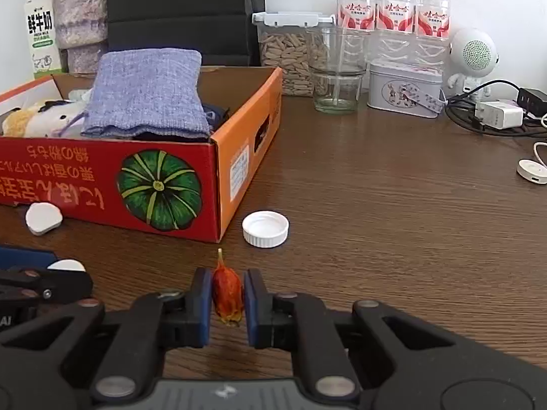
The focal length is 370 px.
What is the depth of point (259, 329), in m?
0.091
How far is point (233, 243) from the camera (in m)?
0.246
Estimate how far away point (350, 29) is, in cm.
51.3
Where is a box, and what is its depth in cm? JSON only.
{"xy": [389, 76], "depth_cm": 46.5}
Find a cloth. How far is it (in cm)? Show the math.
Position in the image: (144, 90)
Opposite edges: (91, 92), (197, 93)
Apparent size = sqrt((197 - 91)^2 + (93 - 92)^2) = 106 px
True size: about 8.6 cm
Distance = focal length * true size / apparent size = 370 * 8.6 / 106 = 30.0 cm
